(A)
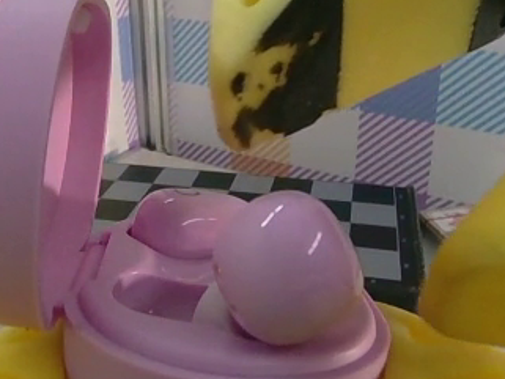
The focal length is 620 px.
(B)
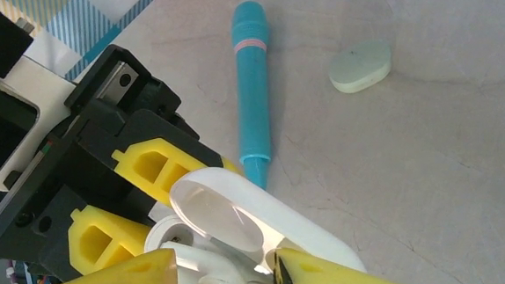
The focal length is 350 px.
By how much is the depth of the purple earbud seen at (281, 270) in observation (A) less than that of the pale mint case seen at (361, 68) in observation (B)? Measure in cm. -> 25.3 centimeters
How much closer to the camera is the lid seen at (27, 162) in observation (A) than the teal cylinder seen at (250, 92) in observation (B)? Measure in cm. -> 30.0 centimeters
